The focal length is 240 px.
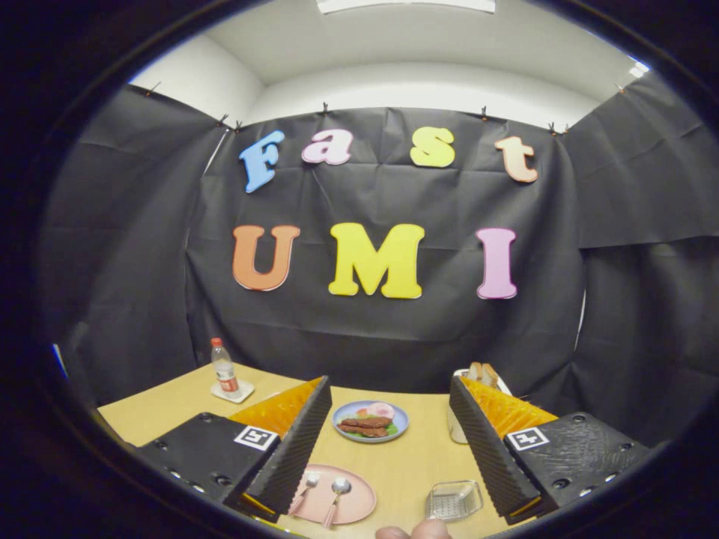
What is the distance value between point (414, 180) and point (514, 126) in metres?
0.756

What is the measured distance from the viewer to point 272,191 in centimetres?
99.7

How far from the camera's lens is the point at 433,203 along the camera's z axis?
89.9cm

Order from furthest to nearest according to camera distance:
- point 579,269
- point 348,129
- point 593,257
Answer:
point 348,129, point 579,269, point 593,257

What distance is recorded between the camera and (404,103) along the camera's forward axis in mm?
1008

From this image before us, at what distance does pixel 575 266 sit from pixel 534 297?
0.244m

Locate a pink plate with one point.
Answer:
[352,509]

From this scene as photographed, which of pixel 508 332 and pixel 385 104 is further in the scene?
pixel 385 104

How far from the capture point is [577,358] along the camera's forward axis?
22.58 inches

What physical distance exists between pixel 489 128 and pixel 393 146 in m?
0.557

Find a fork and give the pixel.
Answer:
[298, 501]

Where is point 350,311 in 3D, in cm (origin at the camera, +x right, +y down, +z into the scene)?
(-3.6, 17.3, 85.8)

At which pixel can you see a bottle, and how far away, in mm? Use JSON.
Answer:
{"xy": [225, 370], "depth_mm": 536}

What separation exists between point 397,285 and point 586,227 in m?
0.852

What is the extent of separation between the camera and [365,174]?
3.145ft

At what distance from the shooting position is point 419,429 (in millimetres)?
472

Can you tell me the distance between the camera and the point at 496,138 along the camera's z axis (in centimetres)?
89.7

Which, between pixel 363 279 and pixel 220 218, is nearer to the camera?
pixel 363 279

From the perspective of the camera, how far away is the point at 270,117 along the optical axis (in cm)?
110.0

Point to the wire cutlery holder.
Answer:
[454,500]

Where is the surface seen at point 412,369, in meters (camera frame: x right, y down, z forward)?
(0.180, 0.416, 0.789)
